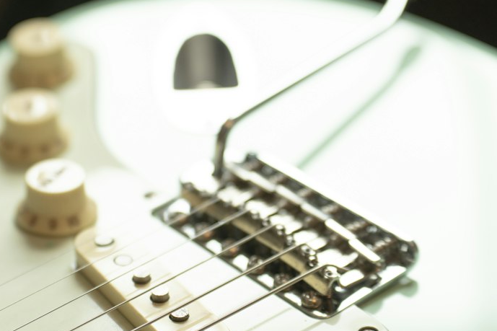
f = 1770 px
**How about the numbered dial on knob at 56,200, does it exceed 1 cm across?**
Yes

**Please give distance of the tremolo bridge at 288,234 from the numbered dial on knob at 56,200. Measure in cm.**
The distance separating the tremolo bridge at 288,234 and the numbered dial on knob at 56,200 is roughly 7.3 cm.

**Find the depth of the numbered dial on knob at 56,200. Measure in cm.**
From the lens, the numbered dial on knob at 56,200 is about 55.3 cm away.

